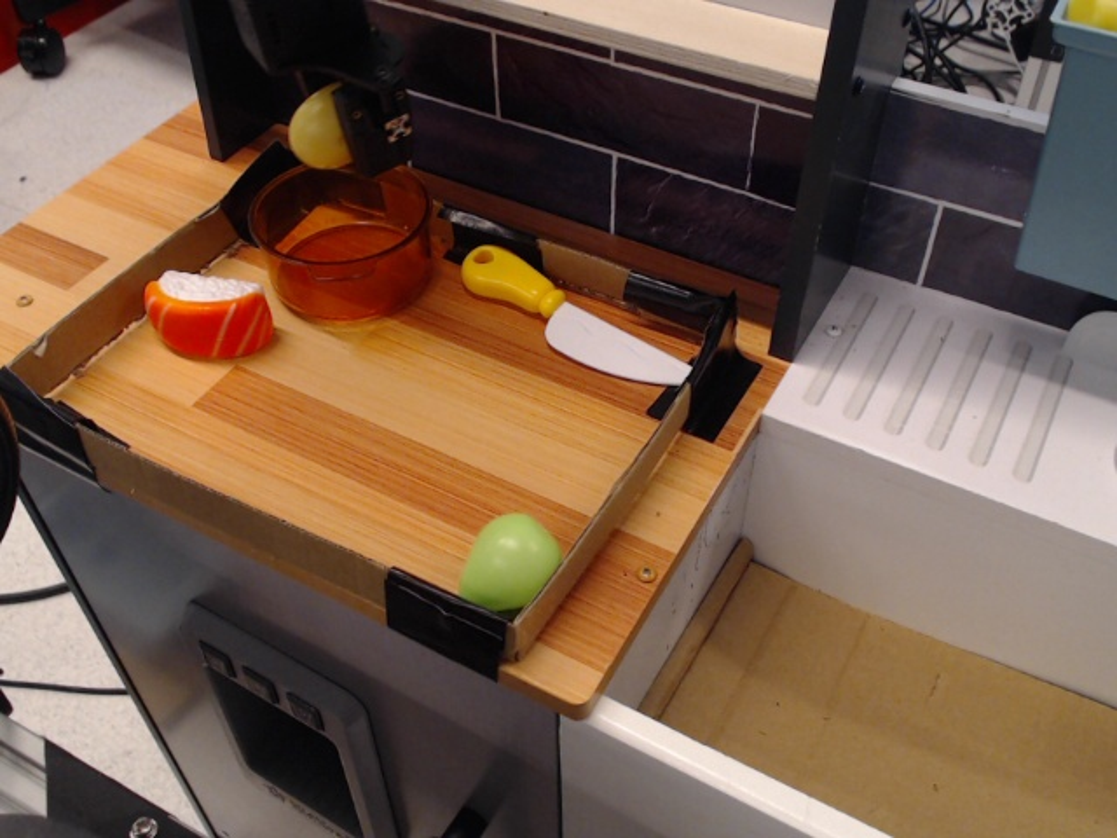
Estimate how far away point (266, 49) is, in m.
0.429
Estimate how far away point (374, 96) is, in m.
0.449
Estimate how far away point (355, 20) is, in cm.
44.2
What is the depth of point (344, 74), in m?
0.435
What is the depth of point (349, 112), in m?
0.447
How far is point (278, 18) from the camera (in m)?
0.423
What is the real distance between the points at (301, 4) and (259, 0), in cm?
1.8
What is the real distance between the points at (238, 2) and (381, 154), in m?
0.089
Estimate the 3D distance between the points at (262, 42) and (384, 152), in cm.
7.5
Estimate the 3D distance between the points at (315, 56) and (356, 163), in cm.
4.9
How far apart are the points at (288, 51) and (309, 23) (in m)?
0.014
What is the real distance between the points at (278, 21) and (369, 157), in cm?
7.4
